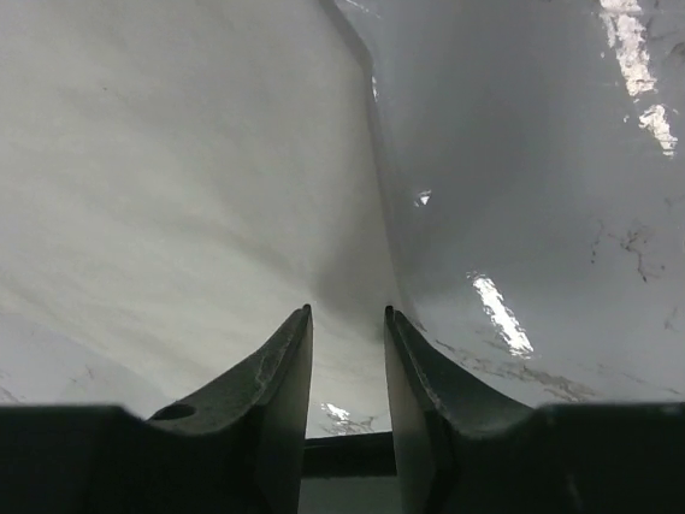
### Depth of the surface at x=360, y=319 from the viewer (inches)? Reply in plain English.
Along the camera's viewing axis, the surface at x=360, y=319 is 6.7in out.

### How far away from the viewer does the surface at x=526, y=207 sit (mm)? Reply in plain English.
The camera is separated from the surface at x=526, y=207 by 123mm.

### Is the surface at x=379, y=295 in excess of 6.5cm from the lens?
Yes

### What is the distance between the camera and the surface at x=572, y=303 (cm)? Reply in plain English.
Looking through the camera, the surface at x=572, y=303 is about 13.9cm away.

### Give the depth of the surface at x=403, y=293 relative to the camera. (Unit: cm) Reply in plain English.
The camera sees the surface at x=403, y=293 at a depth of 15.6cm.

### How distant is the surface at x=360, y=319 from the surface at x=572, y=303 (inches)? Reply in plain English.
The surface at x=360, y=319 lies at a distance from the surface at x=572, y=303 of about 2.8in.

